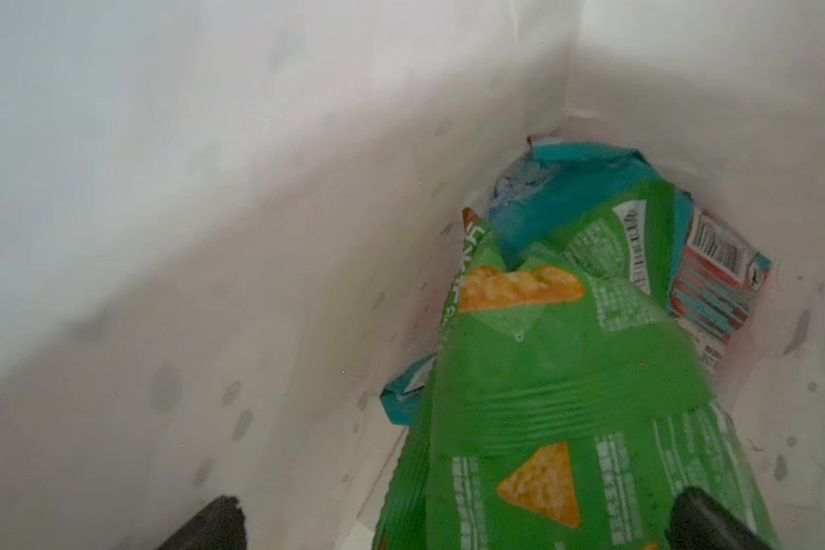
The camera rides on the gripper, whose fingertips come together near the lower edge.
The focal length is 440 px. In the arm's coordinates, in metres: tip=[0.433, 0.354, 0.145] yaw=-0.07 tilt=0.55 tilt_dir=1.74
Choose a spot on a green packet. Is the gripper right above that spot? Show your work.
Green packet: pixel (561, 421)
Spot straight below the gripper: (460, 484)
Offset right in the picture ≈ 0.025 m
Offset up in the picture ≈ 0.015 m
Picture right, in the arm's axes = (cos(yaw), sin(yaw)) = (cos(-0.07), sin(-0.07)) = (0.998, -0.070)
Picture up, in the arm's axes = (-sin(yaw), cos(yaw)) = (0.070, 0.998)
Move = offset right × picture right + offset up × picture up = 0.025 × (0.998, -0.070) + 0.015 × (0.070, 0.998) = (0.026, 0.013) m
Goal = tip + move = (0.433, 0.354) + (0.026, 0.013) = (0.459, 0.367) m
Length of the move = √(0.026² + 0.013²) = 0.029 m
Lined up (within 0.02 m)? 0.029 ≥ 0.02, so no
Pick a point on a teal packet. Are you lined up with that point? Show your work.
Teal packet: pixel (554, 181)
Spot straight below the gripper: (460, 484)
Offset right in the picture ≈ 0.028 m
Offset up in the picture ≈ 0.082 m
Picture right, in the arm's axes = (cos(yaw), sin(yaw)) = (cos(-0.07), sin(-0.07)) = (0.998, -0.070)
Picture up, in the arm's axes = (-sin(yaw), cos(yaw)) = (0.070, 0.998)
Move = offset right × picture right + offset up × picture up = 0.028 × (0.998, -0.070) + 0.082 × (0.070, 0.998) = (0.034, 0.080) m
Goal = tip + move = (0.433, 0.354) + (0.034, 0.080) = (0.467, 0.434) m
Length of the move = √(0.034² + 0.080²) = 0.087 m
Lined up (within 0.02 m)? 0.087 ≥ 0.02, so no
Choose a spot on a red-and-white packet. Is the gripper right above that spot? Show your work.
Red-and-white packet: pixel (711, 291)
Spot straight below the gripper: (460, 484)
Offset right in the picture ≈ 0.095 m
Offset up in the picture ≈ 0.046 m
Picture right, in the arm's axes = (cos(yaw), sin(yaw)) = (cos(-0.07), sin(-0.07)) = (0.998, -0.070)
Picture up, in the arm's axes = (-sin(yaw), cos(yaw)) = (0.070, 0.998)
Move = offset right × picture right + offset up × picture up = 0.095 × (0.998, -0.070) + 0.046 × (0.070, 0.998) = (0.098, 0.039) m
Goal = tip + move = (0.433, 0.354) + (0.098, 0.039) = (0.531, 0.393) m
Length of the move = √(0.098² + 0.039²) = 0.105 m
Lined up (within 0.02 m)? 0.105 ≥ 0.02, so no
